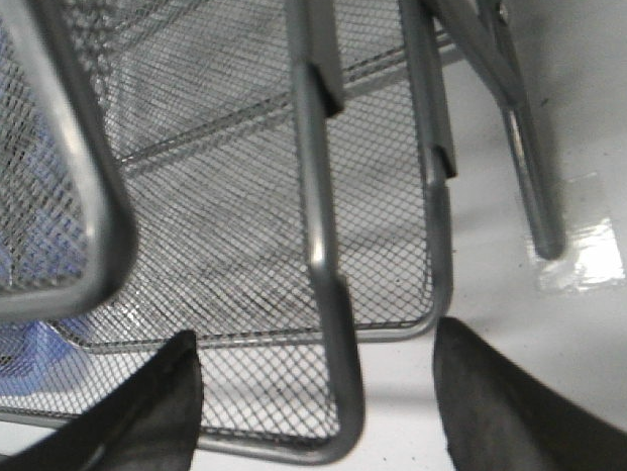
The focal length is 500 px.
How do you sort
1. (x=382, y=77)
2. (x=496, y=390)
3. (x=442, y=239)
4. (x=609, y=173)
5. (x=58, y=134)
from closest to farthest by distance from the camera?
(x=58, y=134), (x=496, y=390), (x=442, y=239), (x=609, y=173), (x=382, y=77)

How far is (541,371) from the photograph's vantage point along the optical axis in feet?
0.62

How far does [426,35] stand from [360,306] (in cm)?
13.0

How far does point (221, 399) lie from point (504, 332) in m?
0.17

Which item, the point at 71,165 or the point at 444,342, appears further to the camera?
the point at 444,342

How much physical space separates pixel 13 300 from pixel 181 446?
0.04 m

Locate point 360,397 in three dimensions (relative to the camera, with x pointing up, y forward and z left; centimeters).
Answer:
(-3.4, 10.7, -1.0)

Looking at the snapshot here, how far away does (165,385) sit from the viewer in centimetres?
8.9

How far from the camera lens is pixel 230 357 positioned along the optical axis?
28.8 centimetres

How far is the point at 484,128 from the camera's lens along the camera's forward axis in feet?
0.69

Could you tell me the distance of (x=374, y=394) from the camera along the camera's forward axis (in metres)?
0.23

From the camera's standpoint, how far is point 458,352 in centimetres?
9.6

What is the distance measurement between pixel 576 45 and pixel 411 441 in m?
0.17

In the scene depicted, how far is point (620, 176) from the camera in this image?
180 mm

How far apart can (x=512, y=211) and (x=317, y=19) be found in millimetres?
134

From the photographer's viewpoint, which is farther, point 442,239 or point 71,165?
point 442,239

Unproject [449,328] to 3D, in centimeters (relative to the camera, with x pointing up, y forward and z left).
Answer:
(-2.0, 10.6, -2.9)

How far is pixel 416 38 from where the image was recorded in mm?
148

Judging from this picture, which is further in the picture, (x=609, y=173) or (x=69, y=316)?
(x=609, y=173)

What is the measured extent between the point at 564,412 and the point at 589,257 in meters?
0.13

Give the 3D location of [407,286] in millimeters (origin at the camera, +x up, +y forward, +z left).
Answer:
(-23, 224, -42)

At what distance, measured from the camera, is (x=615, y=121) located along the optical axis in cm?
18.2

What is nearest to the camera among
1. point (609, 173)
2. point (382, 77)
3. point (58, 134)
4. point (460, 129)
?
point (58, 134)
